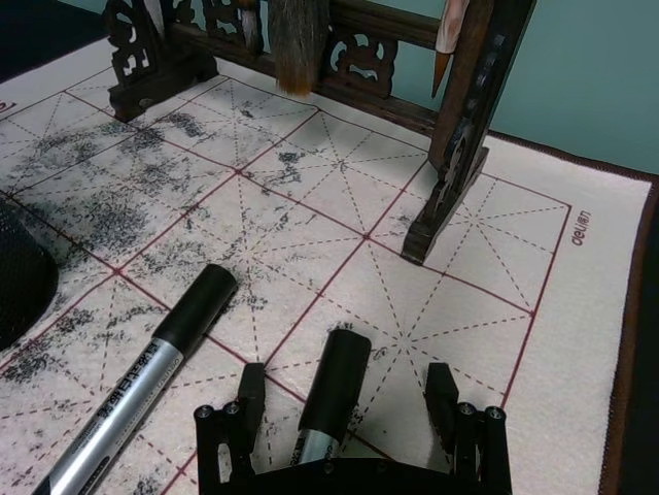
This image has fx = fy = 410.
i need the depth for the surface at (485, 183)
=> 26.9 cm.
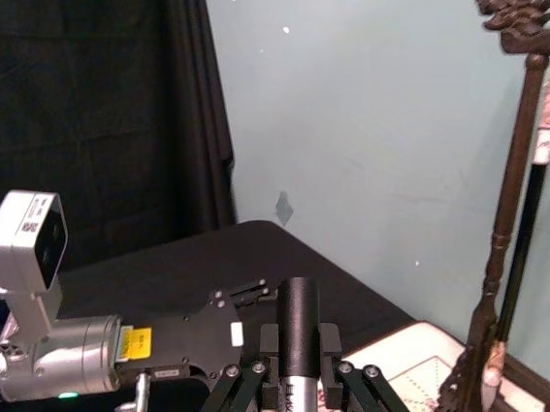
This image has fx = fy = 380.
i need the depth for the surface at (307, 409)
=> 14.4 cm.
